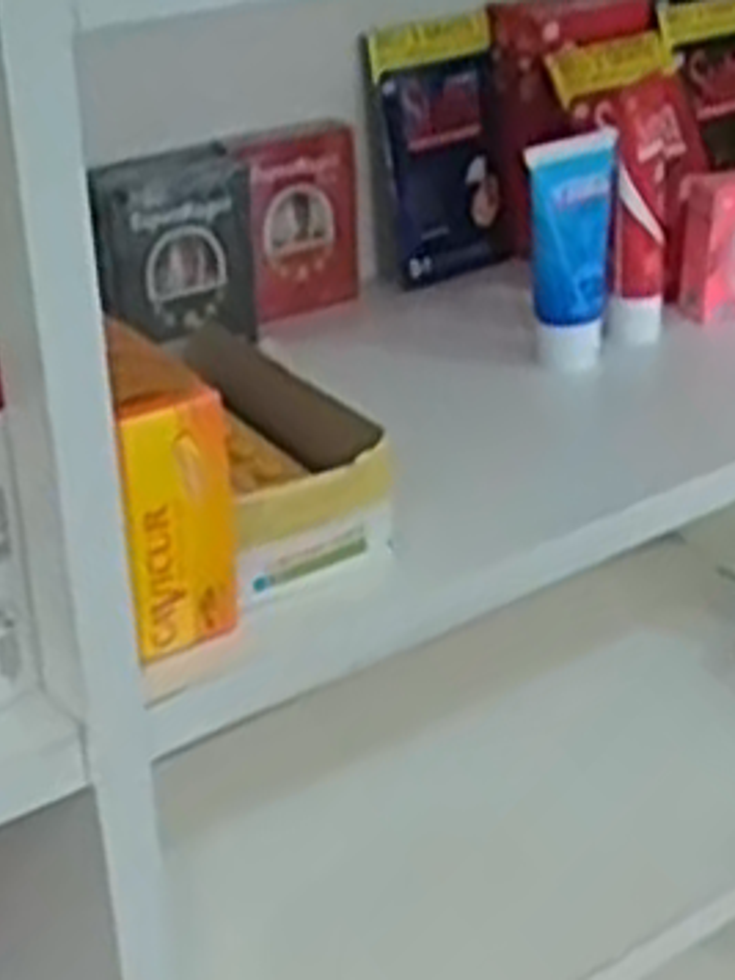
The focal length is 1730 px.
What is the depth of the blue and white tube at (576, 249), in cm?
72.5
